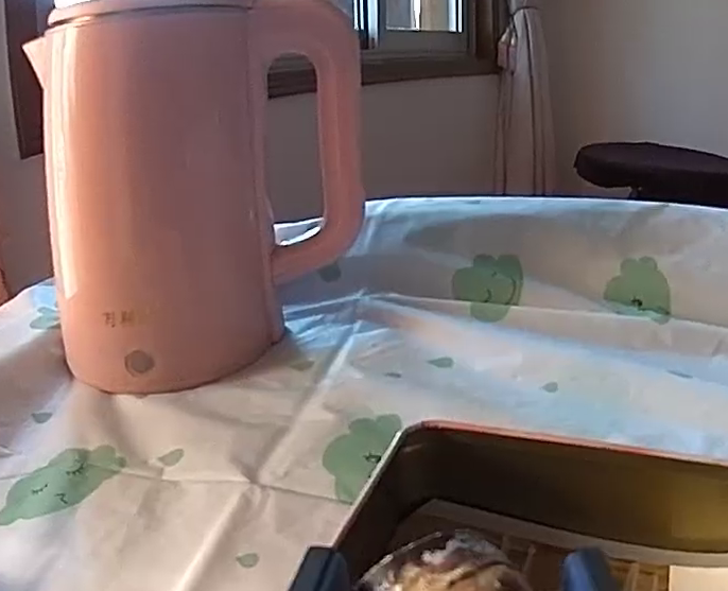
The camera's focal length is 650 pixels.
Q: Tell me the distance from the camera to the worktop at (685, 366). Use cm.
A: 32.7
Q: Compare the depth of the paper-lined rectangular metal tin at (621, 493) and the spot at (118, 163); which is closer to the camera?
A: paper-lined rectangular metal tin at (621, 493)
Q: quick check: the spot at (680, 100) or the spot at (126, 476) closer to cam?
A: spot at (126, 476)
